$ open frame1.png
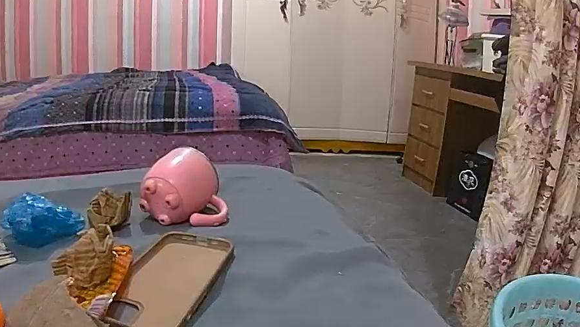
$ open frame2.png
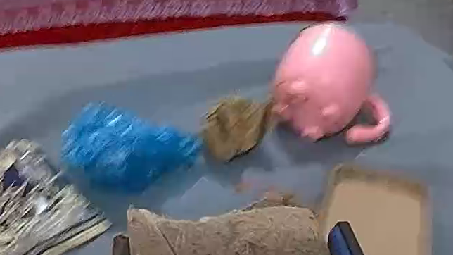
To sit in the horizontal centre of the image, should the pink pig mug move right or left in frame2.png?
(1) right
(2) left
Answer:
2
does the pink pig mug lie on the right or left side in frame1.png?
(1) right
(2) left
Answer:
2
